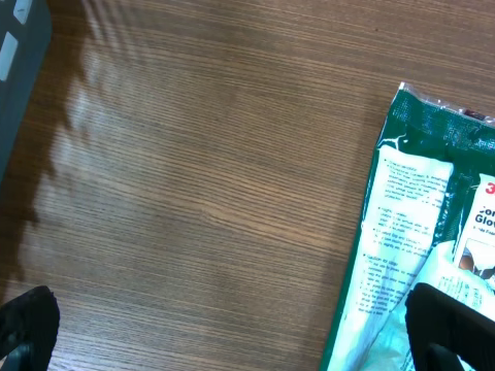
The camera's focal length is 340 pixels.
**Starting from the middle of the photo, should the arm slide right or left to touch the green glove package @ (462, 192)?**
Right.

**To drag the green glove package @ (462, 192) away from the centre of the photo, which way should it be pulled, right or left?**
Right.

